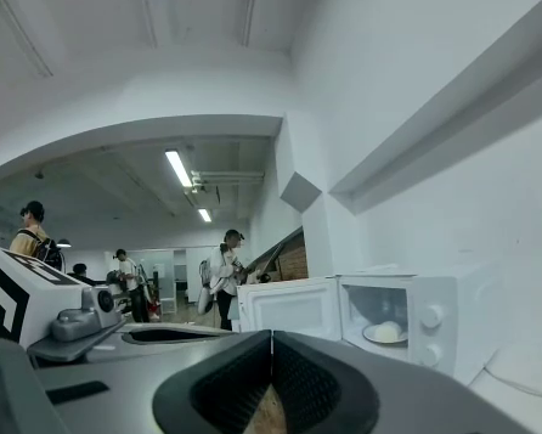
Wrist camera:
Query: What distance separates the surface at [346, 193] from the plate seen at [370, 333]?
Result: 82cm
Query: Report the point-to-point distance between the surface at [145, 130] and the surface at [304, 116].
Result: 118cm
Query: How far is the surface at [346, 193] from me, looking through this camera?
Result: 109cm
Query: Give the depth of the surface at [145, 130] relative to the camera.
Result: 121cm
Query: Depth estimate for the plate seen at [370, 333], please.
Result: 46cm
